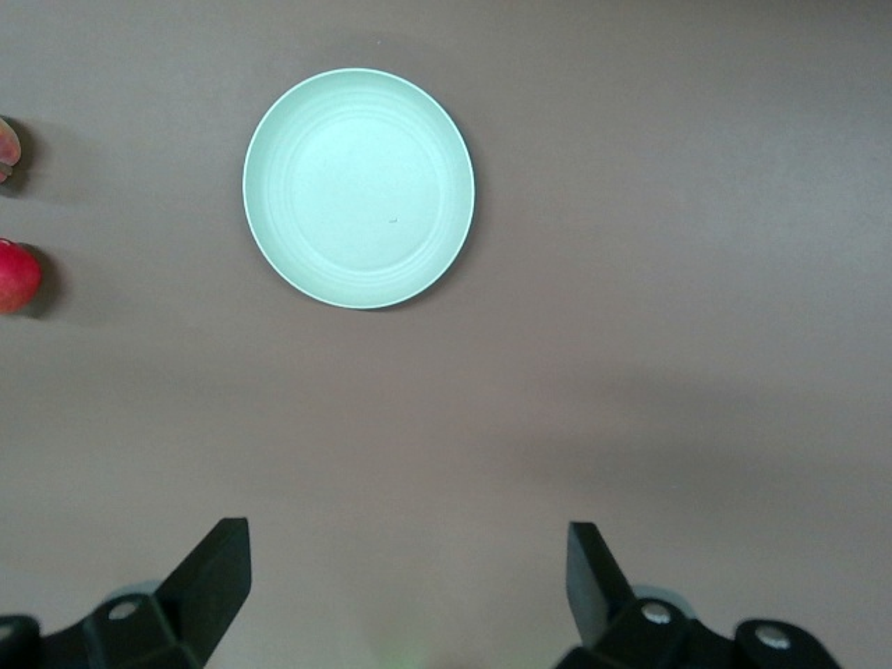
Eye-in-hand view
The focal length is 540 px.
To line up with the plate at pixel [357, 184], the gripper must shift left.
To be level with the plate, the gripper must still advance 15.9in.
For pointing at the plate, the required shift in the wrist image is up.
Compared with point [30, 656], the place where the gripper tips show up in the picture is higher.
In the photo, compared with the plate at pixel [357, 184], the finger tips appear lower.
